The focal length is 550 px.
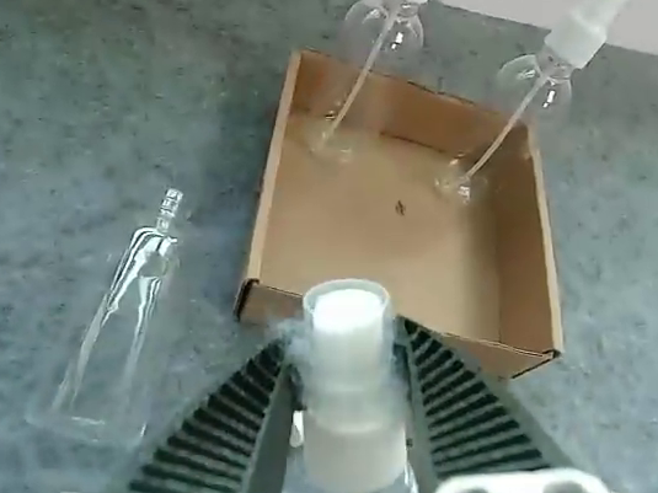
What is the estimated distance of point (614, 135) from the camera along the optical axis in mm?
388

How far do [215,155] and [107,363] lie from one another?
4.66 inches

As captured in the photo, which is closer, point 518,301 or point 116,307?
point 116,307

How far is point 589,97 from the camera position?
0.402 m

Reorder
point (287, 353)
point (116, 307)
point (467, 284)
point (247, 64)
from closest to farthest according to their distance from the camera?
1. point (287, 353)
2. point (116, 307)
3. point (467, 284)
4. point (247, 64)

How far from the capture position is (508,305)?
0.292 metres

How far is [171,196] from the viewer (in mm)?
276

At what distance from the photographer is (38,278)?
0.241 metres

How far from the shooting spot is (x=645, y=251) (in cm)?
34.4

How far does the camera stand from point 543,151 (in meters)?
0.361

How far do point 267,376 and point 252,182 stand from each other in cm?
19.1

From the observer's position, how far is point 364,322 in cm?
11.4

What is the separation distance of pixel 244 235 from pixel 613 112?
292 millimetres

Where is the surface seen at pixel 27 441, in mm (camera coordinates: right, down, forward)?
(-113, 74, 212)

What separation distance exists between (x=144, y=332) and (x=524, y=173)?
9.00 inches

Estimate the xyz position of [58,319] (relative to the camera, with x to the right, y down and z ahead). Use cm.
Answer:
(-11.3, 3.0, 23.5)

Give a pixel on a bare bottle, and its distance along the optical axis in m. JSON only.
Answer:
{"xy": [118, 333], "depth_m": 0.239}

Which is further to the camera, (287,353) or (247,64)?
(247,64)
